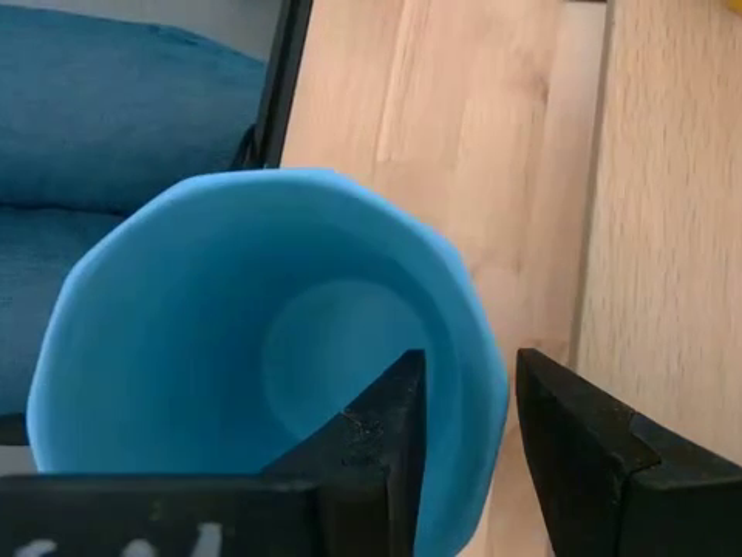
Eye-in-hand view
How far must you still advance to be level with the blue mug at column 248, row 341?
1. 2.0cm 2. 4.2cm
2
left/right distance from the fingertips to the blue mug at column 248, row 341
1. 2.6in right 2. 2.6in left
2
